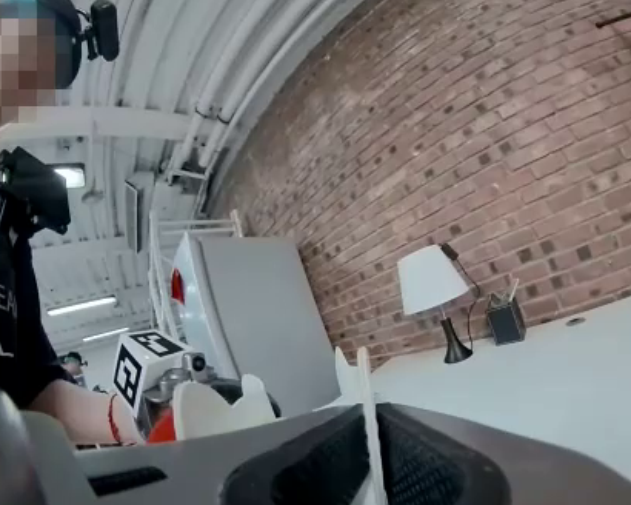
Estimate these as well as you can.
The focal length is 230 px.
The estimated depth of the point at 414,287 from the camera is 622 mm.
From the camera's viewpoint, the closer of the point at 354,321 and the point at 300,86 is the point at 354,321.
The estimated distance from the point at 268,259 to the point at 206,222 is 870 mm.
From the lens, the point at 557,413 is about 176 mm away.
